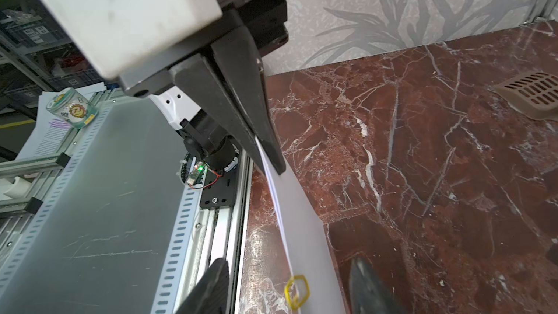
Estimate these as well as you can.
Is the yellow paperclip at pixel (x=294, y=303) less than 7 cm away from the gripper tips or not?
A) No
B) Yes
B
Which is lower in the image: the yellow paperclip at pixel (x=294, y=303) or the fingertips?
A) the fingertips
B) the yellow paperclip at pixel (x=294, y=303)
B
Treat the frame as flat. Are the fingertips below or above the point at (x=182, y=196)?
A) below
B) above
A
